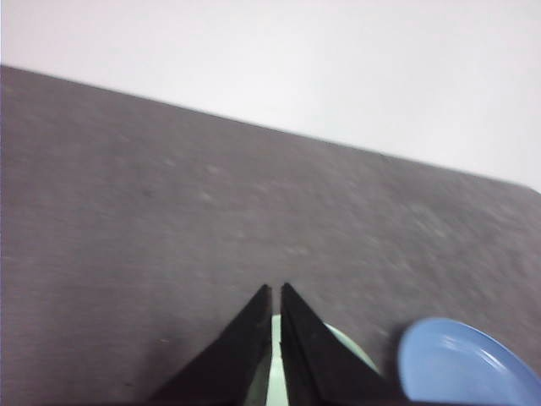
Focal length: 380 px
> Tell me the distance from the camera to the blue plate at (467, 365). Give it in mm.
around 442 mm
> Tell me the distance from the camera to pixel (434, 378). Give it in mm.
around 410 mm
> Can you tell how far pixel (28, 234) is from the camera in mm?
around 377 mm
